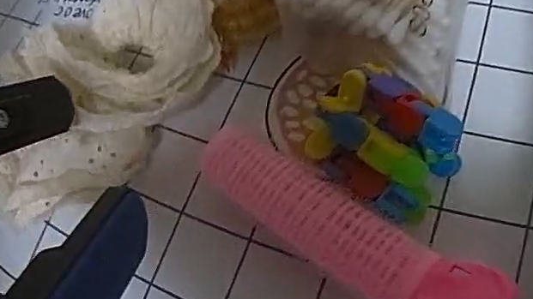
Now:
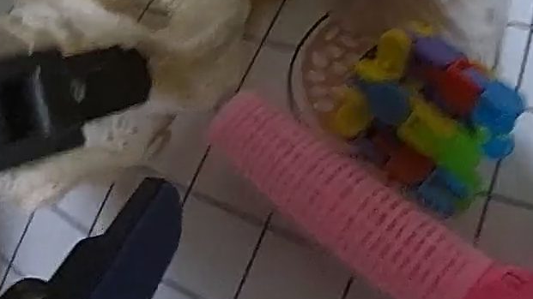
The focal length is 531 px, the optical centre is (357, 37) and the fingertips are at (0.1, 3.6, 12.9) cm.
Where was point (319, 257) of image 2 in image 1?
[298, 264]
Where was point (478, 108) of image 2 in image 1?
[424, 132]
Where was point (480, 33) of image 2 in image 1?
[430, 70]
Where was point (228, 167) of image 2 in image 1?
[216, 189]
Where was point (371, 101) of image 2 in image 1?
[334, 129]
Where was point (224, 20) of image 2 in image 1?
[199, 62]
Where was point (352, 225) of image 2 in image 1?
[322, 232]
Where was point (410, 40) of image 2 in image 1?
[365, 78]
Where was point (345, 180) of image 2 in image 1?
[315, 195]
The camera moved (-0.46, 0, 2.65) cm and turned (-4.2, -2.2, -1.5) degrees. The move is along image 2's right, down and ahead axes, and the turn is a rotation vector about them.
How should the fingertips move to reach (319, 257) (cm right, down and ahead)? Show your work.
Same point in image 1: (298, 264)
Lens distortion: too large to triangulate
Depth ≈ 13.7 cm
Right of the camera ≈ -1.1 cm
Down from the camera ≈ 6.1 cm
Offset = (right, down, depth) − fingertips = (-1.1, 6.1, 13.7) − (0.1, 3.6, 12.9) = (-1.2, 2.5, 0.8) cm
Between the fingers? no
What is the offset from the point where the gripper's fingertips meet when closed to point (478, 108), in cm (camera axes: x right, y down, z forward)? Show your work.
Same point in image 1: (424, 132)
Lens distortion: small
With the camera's turn undone = (424, 132) rotated by (4.2, 2.2, 1.5) degrees = (442, 95)
Shift in x = 442 − 478 = -36 px
Pixels from centre = 442 − 357 = 85 px
Depth = (focal length × move right − pixels from centre × move ahead) ÷ shift = (531 × (-0.46) − 85 × 2.65) ÷ (-36) = (-244.26 − 225.25) ÷ (-36) = -469.51 ÷ (-36) = 13.0 cm
Right of the camera = (x − centre x) × depth ÷ focal length = (478 − 357) × 13.0 ÷ 531 = 3.0 cm
Down from the camera = (y − centre y) × depth ÷ focal length = (108 − 37) × 13.0 ÷ 531 = 1.7 cm
Offset = (right, down, depth) − fingertips = (3.0, 1.7, 13.0) − (0.1, 3.6, 12.9) = (2.9, -1.9, 0.1) cm
Between the fingers? maybe
